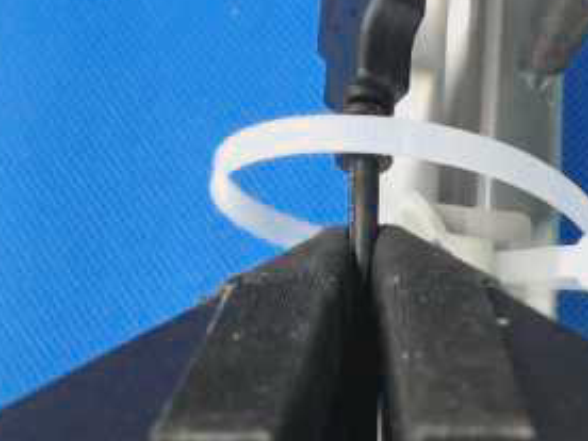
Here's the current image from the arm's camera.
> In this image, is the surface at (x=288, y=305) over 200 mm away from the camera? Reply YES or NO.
NO
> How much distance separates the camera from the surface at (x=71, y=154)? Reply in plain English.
About 250 mm.
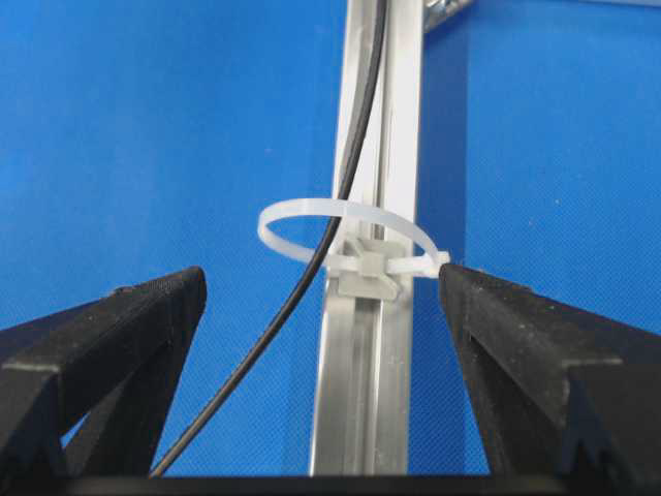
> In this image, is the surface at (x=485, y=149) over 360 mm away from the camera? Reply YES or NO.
NO
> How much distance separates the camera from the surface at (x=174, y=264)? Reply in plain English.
About 254 mm.
